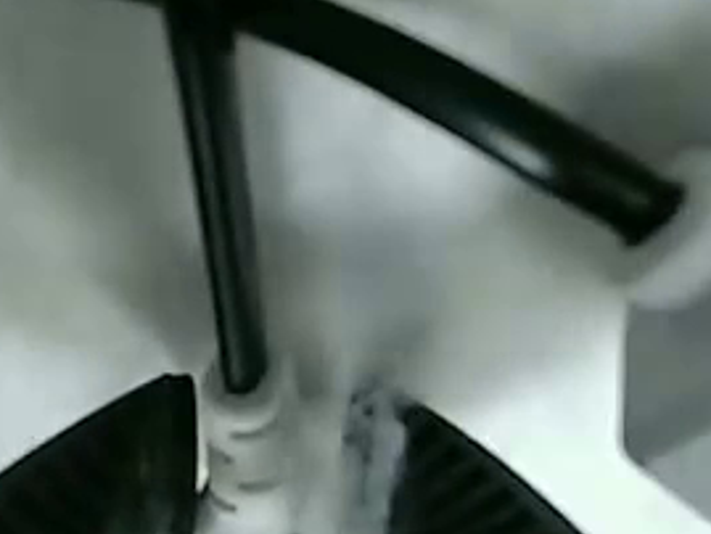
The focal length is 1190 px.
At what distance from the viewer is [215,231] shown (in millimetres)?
94

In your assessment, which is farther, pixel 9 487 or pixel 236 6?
pixel 9 487

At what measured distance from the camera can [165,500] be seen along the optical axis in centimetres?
11.8

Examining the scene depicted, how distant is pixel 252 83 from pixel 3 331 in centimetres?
4.7

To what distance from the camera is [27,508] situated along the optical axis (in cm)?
10.7

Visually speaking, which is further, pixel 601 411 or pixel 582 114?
pixel 601 411

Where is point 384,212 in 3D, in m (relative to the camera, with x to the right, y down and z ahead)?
(0.002, -0.004, 0.094)

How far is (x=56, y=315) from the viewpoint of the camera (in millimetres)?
114

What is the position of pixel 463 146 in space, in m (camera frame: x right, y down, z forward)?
(0.008, -0.009, 0.086)

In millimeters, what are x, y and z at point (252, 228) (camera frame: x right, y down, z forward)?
(-8, -3, 96)

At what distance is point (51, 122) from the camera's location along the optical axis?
0.092 meters

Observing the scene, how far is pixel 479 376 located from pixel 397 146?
2.9 cm

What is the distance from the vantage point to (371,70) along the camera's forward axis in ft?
0.258

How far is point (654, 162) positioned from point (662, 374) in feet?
0.048

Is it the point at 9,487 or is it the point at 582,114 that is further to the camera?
the point at 9,487

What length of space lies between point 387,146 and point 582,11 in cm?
1.9

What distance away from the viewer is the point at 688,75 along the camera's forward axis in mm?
77

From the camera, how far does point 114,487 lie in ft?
0.363

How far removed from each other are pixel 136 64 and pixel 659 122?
37 mm

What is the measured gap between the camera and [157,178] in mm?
95
